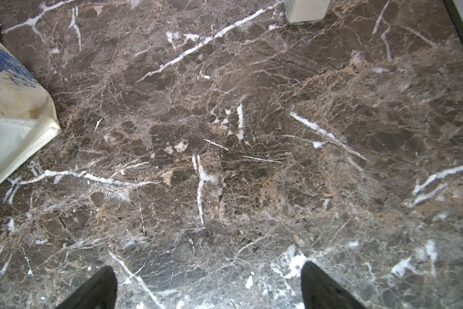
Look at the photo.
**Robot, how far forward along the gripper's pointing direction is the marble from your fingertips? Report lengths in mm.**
141 mm

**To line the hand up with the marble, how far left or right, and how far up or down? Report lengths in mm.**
Right by 62 mm, up by 31 mm

